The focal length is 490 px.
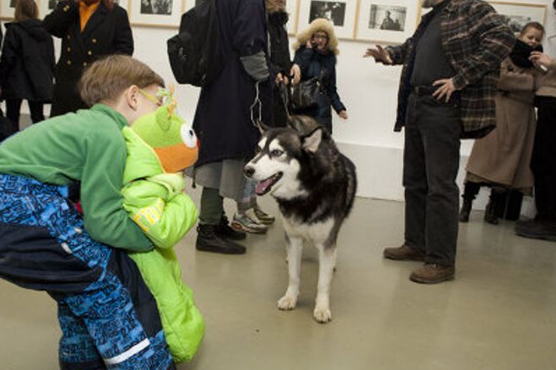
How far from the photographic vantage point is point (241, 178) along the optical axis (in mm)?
3061

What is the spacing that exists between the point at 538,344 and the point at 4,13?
6466mm

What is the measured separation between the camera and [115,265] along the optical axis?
4.76ft

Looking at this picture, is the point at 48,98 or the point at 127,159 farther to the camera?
the point at 48,98

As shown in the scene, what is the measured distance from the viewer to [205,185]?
3.07m

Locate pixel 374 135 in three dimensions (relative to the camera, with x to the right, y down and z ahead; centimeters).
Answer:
(108, -56, 556)

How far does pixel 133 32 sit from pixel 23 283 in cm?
497

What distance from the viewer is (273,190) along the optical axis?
7.65 ft

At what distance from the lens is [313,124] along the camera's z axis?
355 cm

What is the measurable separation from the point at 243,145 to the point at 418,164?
43.9 inches

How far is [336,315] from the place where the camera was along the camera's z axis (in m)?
2.37

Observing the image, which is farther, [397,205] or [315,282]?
[397,205]

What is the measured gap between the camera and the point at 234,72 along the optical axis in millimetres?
2908

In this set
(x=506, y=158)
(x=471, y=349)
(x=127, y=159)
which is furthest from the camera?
(x=506, y=158)

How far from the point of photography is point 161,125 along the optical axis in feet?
4.90

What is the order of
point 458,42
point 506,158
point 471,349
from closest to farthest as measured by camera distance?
1. point 471,349
2. point 458,42
3. point 506,158

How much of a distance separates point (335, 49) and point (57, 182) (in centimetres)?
406

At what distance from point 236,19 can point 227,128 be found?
0.63 metres

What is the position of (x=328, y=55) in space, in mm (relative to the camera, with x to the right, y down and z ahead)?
(507, -1314, 5017)

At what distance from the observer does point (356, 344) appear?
2079 mm

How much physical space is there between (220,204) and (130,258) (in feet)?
5.43

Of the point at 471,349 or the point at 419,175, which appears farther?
the point at 419,175

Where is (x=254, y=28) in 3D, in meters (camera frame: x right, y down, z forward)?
(-0.13, -0.87, 2.73)
